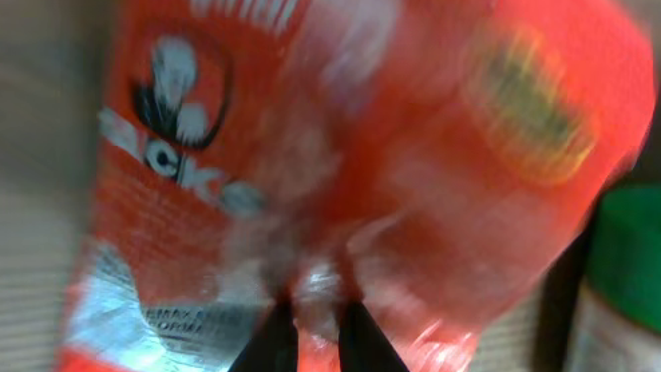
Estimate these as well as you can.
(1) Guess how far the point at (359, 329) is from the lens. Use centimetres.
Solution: roughly 8.0 centimetres
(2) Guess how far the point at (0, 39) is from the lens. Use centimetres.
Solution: roughly 9.3 centimetres
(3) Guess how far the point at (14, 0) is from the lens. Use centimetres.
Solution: roughly 9.1 centimetres
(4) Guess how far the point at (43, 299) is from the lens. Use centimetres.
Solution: roughly 11.1 centimetres
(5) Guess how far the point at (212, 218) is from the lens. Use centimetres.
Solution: roughly 11.1 centimetres
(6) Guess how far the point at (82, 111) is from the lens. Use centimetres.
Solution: roughly 10.1 centimetres
